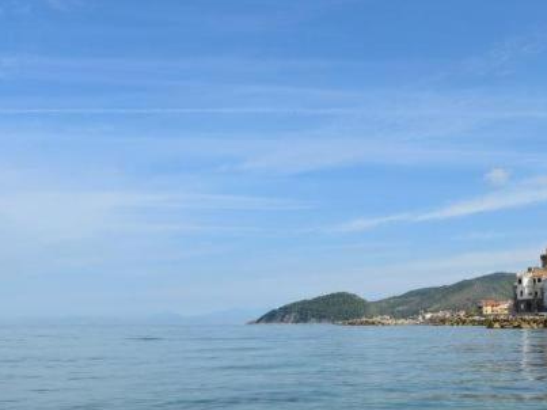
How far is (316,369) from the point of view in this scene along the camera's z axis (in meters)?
36.1

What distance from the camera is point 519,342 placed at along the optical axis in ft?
208

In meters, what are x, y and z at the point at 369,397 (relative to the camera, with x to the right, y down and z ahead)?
(3.18, 6.46, 23.06)

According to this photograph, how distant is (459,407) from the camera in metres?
19.4

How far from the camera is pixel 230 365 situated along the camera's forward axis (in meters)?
40.5

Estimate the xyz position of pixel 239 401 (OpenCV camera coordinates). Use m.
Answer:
(-1.05, 6.40, 23.11)

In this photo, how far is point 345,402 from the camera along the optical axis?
71.5 ft

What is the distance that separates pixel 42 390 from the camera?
28.8 meters

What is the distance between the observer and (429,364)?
38.8 m

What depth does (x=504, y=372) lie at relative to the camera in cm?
3137

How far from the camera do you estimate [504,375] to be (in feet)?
98.1

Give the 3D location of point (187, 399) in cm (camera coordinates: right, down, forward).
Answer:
(-271, 646, 2378)
